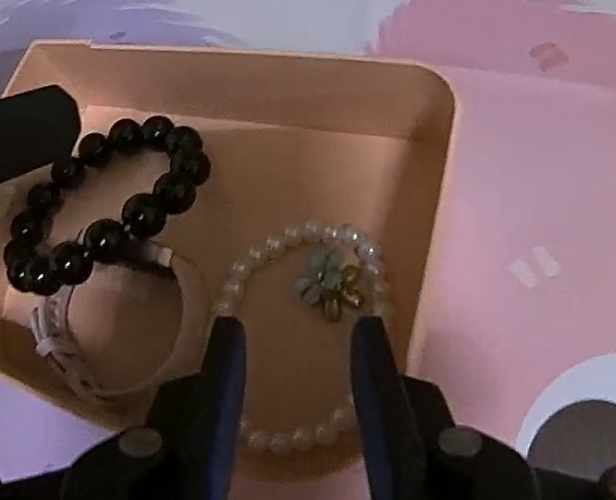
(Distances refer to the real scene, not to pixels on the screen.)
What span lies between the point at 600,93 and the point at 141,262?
0.183 m

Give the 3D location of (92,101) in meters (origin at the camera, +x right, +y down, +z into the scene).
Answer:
(-0.100, -0.068, 0.243)

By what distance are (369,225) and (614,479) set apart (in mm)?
135

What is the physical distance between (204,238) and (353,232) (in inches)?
2.26

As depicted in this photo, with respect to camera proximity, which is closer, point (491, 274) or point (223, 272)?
point (491, 274)

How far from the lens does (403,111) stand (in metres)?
0.189

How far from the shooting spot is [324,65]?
175mm

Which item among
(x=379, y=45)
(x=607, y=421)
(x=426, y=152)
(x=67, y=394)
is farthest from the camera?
(x=379, y=45)

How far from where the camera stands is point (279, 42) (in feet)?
0.789

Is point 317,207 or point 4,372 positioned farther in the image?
point 317,207

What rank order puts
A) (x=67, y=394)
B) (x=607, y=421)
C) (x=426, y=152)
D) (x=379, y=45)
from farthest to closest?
(x=379, y=45)
(x=426, y=152)
(x=67, y=394)
(x=607, y=421)

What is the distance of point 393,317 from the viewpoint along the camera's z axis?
17.5 centimetres

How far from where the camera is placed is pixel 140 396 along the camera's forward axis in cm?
18.4

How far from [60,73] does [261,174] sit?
104 millimetres

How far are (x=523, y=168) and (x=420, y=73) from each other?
2.25 inches

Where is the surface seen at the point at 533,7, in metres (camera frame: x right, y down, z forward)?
(0.099, -0.103, 0.216)

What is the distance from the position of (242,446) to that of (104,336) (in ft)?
0.226

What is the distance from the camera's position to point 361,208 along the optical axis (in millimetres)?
200

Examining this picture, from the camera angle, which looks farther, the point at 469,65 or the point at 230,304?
the point at 469,65

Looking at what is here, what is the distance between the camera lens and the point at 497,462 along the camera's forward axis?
0.248ft

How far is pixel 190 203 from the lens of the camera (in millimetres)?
195

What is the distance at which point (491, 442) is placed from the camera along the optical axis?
0.264 feet

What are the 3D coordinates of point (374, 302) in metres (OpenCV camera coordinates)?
(0.021, 0.017, 0.180)
